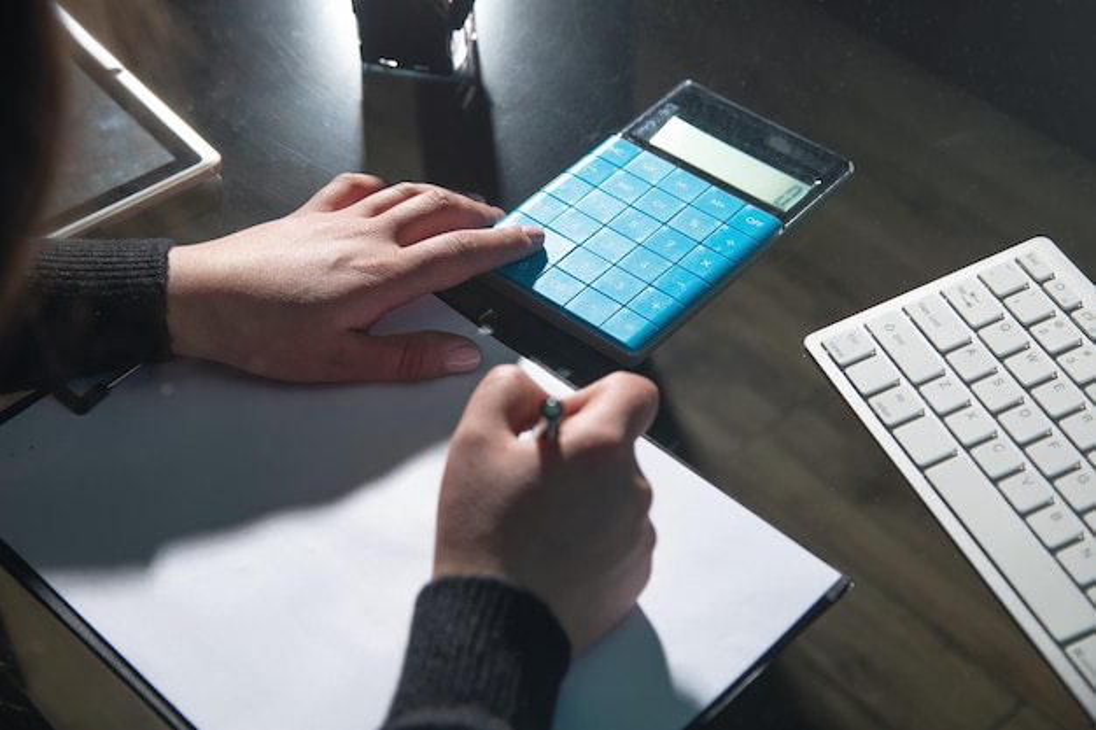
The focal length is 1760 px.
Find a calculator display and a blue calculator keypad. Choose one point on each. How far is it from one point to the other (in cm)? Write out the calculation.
Calculator display: pixel (729, 163), depth ≈ 79.4 cm
Blue calculator keypad: pixel (632, 240), depth ≈ 76.2 cm
Offset across the image ≈ 5.8 cm
Depth offset = 79.4 - 76.2 = 3.2 cm
Straight-line distance = √(offset across the image² + depth offset²) = √(5.8² + 3.2²) = 6.6 cm
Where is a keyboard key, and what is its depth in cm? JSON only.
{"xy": [906, 347], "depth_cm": 72.0}
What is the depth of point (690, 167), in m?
0.794
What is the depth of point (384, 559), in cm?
66.5
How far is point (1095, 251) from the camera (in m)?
0.774
